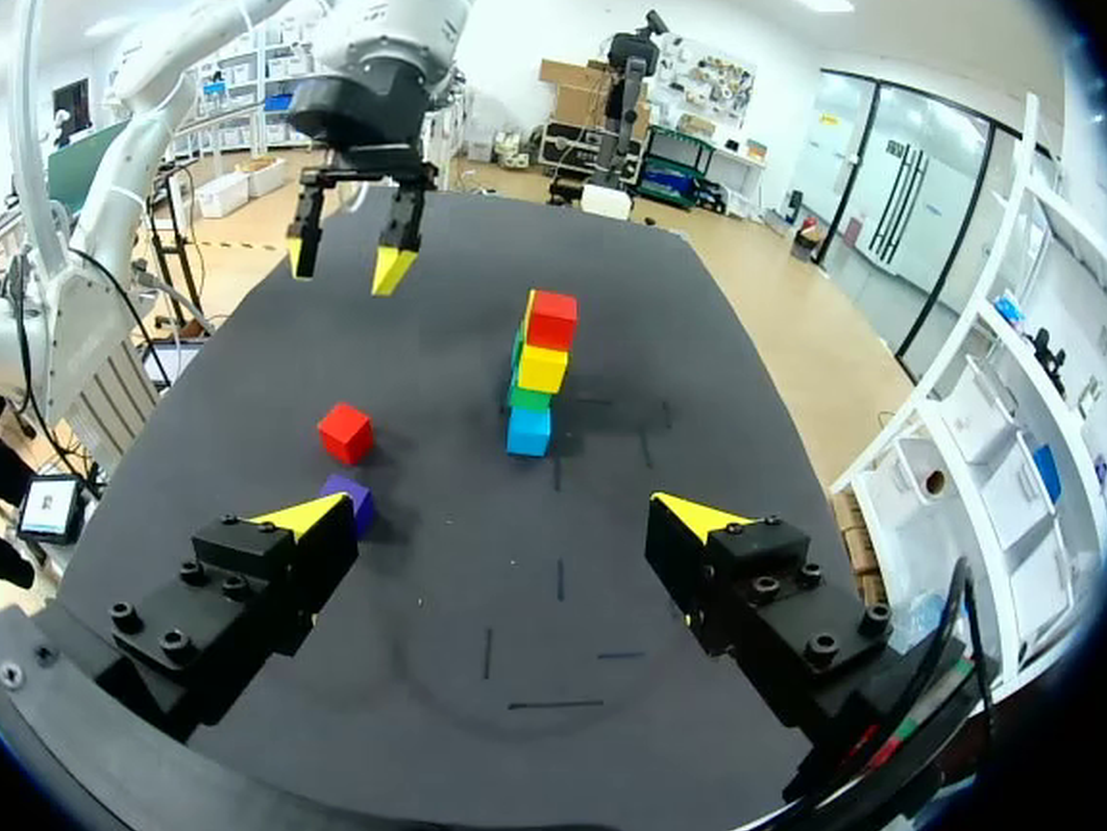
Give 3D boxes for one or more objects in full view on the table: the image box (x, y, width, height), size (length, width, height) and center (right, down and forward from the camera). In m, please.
blue cube: [507, 408, 45, 50], [0.030, 0.022, 0.031], [-0.021, 0.017, 0.325] m

